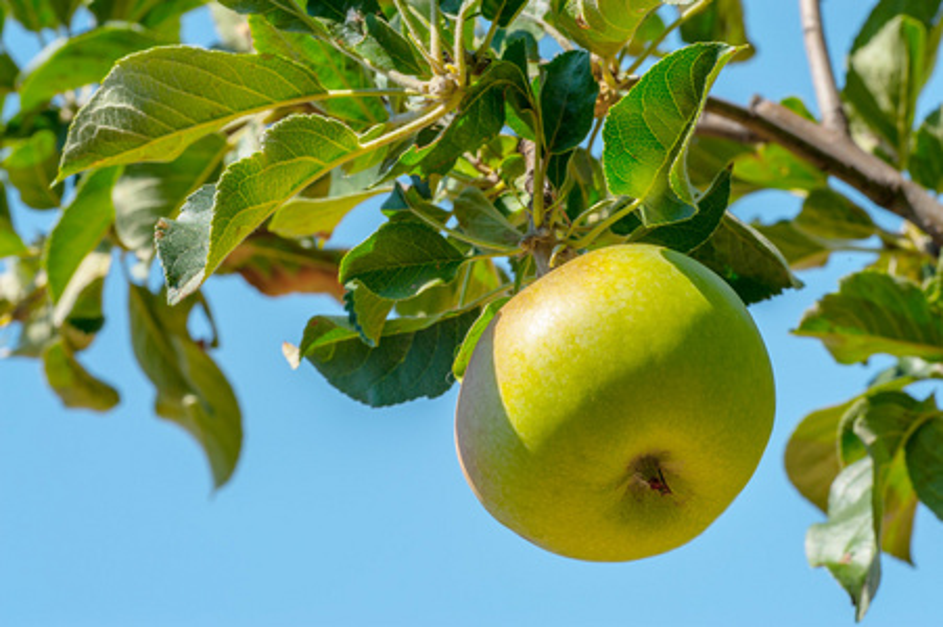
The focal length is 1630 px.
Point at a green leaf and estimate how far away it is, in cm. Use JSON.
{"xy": [178, 103], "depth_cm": 42.6}
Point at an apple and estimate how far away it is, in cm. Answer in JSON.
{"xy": [615, 404], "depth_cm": 37.0}
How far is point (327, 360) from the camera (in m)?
0.47
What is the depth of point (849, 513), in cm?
57.2
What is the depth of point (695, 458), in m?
0.38
